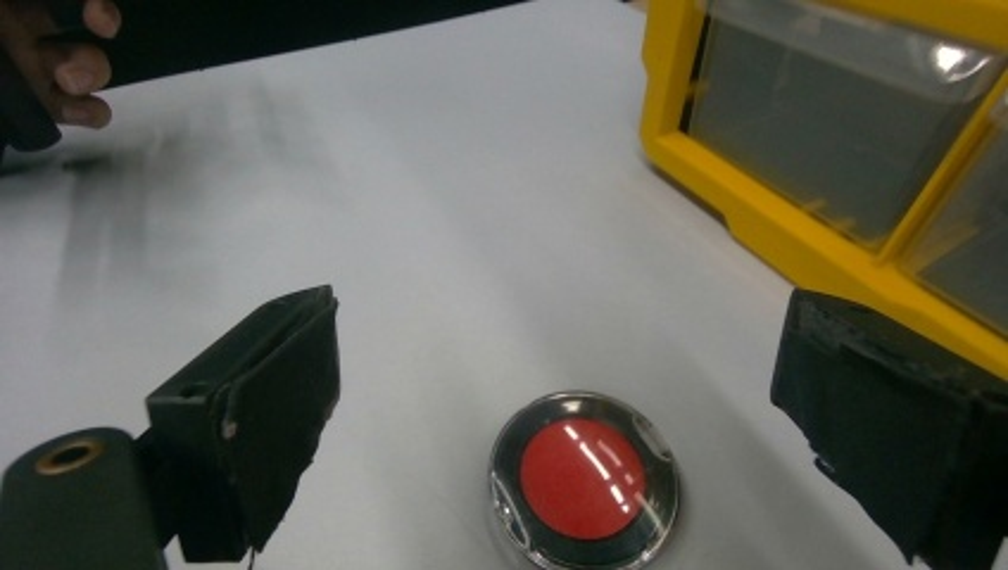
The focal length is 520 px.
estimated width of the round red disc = 0.039 m.
